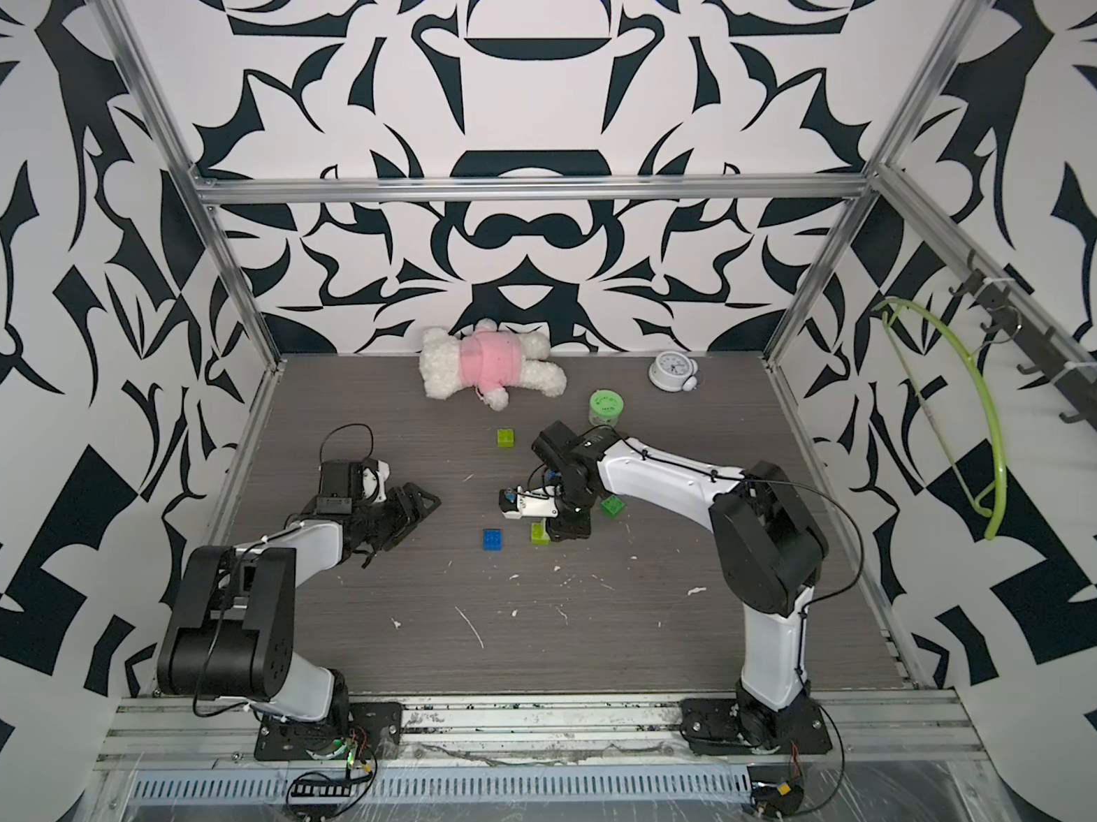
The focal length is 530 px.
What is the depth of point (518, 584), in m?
0.895
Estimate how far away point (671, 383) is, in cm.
115.0
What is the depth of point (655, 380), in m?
1.166
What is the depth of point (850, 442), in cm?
101.0
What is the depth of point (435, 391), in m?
1.106
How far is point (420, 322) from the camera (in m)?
1.201
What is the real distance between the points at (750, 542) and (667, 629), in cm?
41.3
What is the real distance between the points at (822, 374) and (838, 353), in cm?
6.7
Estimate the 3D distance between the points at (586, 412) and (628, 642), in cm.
45.4
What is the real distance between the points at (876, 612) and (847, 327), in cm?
52.3
